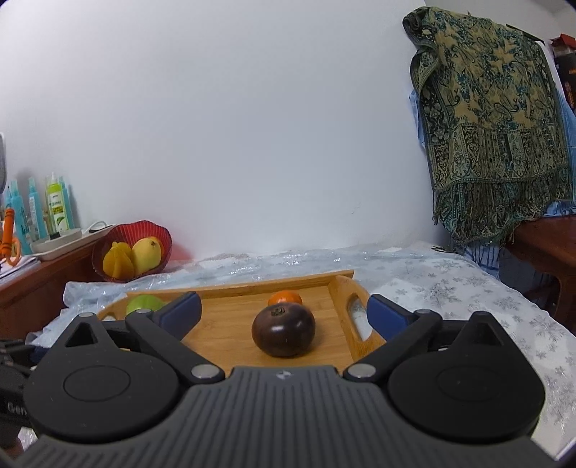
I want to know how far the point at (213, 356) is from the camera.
0.266 m

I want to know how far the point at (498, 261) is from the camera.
0.523 m

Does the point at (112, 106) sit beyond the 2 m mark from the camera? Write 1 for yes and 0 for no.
0

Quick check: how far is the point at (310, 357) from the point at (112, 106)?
0.866 m

